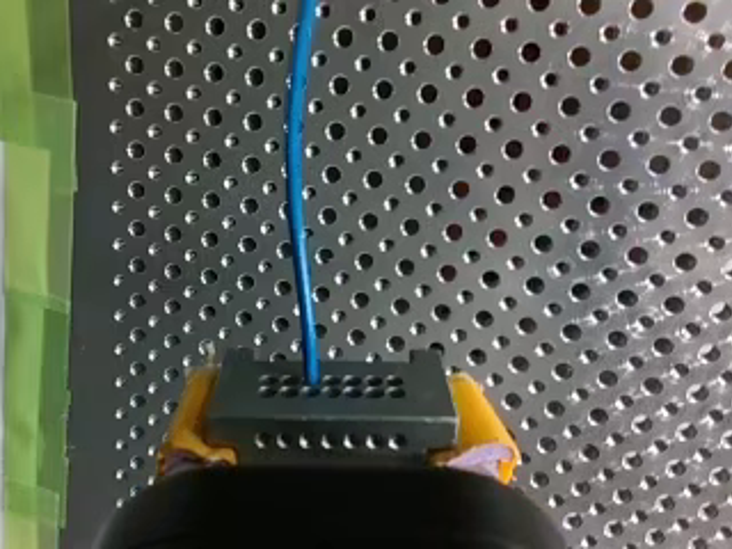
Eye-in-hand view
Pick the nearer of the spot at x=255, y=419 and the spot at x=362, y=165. The spot at x=255, y=419
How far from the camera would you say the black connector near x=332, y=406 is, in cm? About 11.4cm
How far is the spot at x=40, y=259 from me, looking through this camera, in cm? About 36.5cm
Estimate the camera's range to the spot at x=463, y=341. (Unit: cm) About 34.0cm
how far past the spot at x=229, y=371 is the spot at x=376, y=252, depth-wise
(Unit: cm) About 21.1cm
